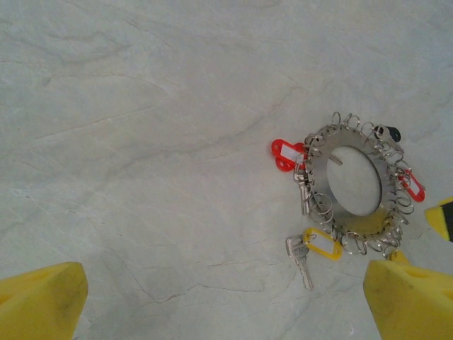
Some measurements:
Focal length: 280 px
Relative to the hand, does the dark-headed key fall on the left or right? Tell me briefly.
Easy: right.
lateral delta fingertips to the red tag located at (x=284, y=153)
Tell me briefly.
Looks like 0.066 m right.
Relative to my fingertips, how far to the side is the yellow tag located at (x=321, y=242)? Tell me briefly.
Estimate: 0.101 m right.
how far is the red tag located at (x=284, y=153) in front of gripper along the direction its pointing
Tell me briefly.
0.207 m forward.
After a 0.091 m push forward along its pointing axis, is the end effector still shy of the yellow tag located at (x=321, y=242)? (yes/no)
yes
